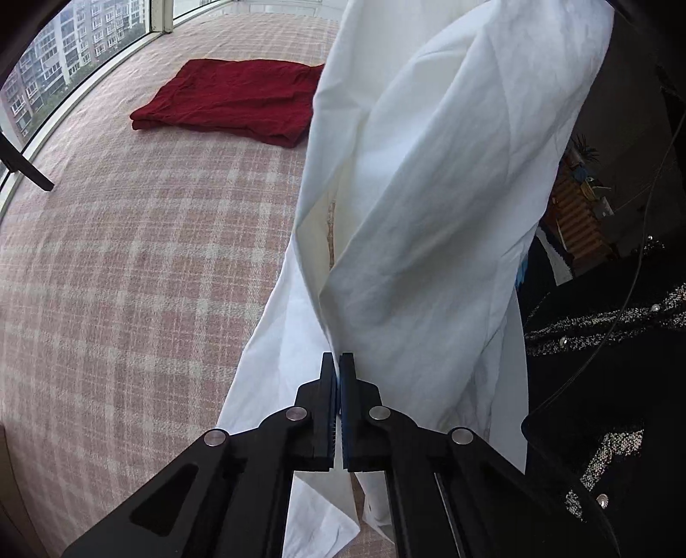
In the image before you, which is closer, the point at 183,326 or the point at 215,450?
the point at 215,450

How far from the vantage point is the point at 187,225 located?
0.704 ft

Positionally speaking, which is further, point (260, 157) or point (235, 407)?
point (260, 157)

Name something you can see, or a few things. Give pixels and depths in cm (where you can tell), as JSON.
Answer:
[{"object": "pink plaid cloth", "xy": [129, 258], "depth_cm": 18.9}, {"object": "white garment", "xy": [429, 193]}]

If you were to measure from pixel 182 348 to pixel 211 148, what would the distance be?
0.733 feet

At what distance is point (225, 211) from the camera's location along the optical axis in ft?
0.751

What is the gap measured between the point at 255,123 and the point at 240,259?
0.177 metres

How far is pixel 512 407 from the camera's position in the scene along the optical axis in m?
0.243

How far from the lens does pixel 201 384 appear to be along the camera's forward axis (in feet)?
0.580

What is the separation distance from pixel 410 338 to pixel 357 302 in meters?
0.033

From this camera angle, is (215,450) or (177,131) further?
(177,131)

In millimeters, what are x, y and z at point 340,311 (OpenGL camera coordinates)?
(1, -9, -116)

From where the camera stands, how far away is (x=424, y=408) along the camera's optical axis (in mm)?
128

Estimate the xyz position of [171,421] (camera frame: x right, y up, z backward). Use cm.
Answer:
(-13.2, -10.4, -15.9)

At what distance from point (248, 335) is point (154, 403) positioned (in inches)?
4.02

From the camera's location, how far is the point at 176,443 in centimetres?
15.4

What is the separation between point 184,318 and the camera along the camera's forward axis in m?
0.189

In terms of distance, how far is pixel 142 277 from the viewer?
18.8 cm
